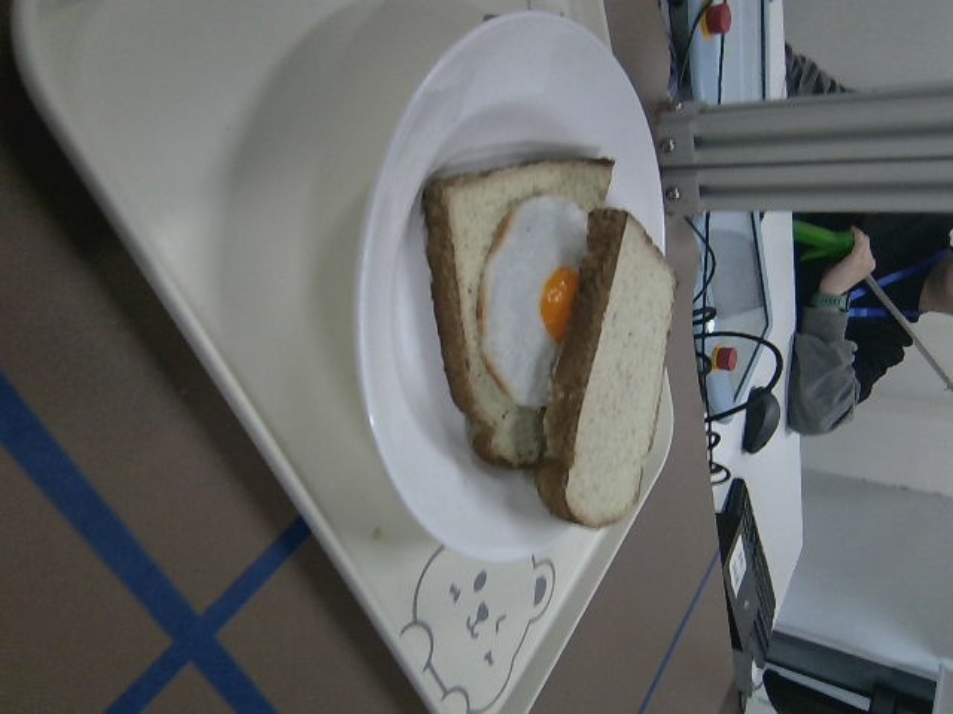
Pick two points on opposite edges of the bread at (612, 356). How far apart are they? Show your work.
Real span ≈ 13.1 cm
Opposite edges: (579, 522), (639, 225)
Span in pixels = sqrt((639 - 579)^2 + (522 - 225)^2) = 303 px
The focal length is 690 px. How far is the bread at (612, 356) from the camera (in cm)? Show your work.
Depth = focal length * real span / span in pixels = 690 * 13.1 / 303 = 29.8 cm
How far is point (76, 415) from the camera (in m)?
0.190
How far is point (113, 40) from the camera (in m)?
0.181
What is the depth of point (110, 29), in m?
0.180
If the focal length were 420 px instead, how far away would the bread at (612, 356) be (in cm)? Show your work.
Depth = focal length * real span / span in pixels = 420 * 13.1 / 303 = 18.2 cm
